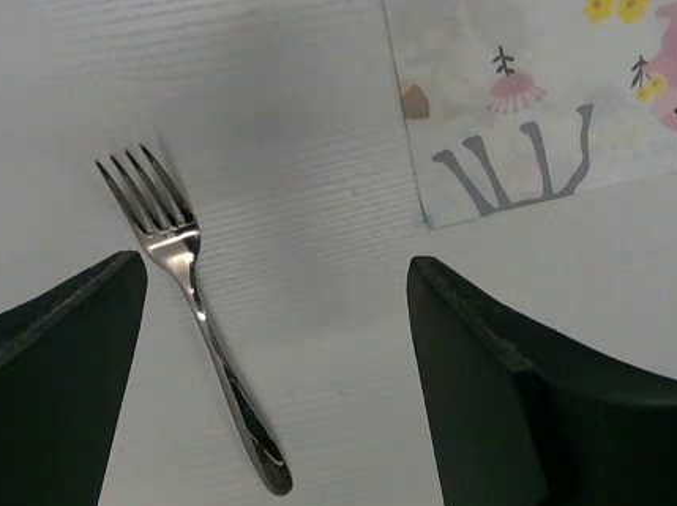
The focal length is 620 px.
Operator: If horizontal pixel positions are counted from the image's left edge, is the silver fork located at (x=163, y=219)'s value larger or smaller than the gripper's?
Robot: smaller
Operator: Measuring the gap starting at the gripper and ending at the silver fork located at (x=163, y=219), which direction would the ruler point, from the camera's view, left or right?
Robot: left
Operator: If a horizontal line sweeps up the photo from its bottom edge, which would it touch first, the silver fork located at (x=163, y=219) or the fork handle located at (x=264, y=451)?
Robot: the fork handle
